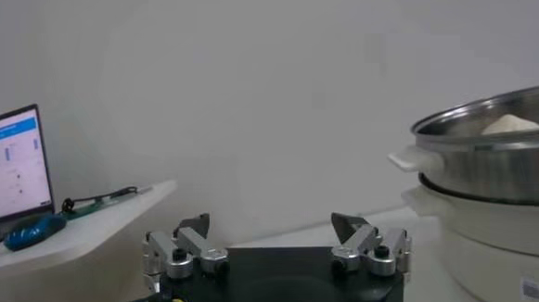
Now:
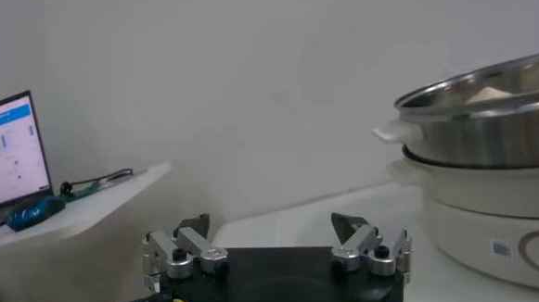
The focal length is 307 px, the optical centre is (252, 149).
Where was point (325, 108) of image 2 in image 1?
[334, 130]
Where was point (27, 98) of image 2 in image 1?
[33, 111]
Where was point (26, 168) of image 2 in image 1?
[28, 182]
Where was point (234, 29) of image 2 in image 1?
[244, 48]
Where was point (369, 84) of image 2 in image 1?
[380, 107]
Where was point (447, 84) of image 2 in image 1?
[465, 110]
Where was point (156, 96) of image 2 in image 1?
[163, 113]
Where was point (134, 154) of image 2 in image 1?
[139, 170]
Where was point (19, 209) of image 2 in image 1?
[19, 228]
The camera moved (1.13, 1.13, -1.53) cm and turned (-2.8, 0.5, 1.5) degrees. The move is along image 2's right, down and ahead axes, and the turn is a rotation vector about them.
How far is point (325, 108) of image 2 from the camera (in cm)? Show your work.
Same point in image 1: (334, 130)
Lens distortion: small
Corrected for the turn = (334, 130) rotated by (2.8, -0.5, -1.5) degrees = (331, 113)
Parallax in x = 331 − 325 = 6 px, too small to triangulate
Depth ≈ 72.7 cm
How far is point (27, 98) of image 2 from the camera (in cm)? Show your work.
Same point in image 1: (33, 111)
Lens distortion: small
Corrected for the turn = (33, 111) rotated by (2.8, -0.5, -1.5) degrees = (26, 101)
Parallax in y = 101 − 98 = 3 px, too small to triangulate
Depth ≈ 69.7 cm
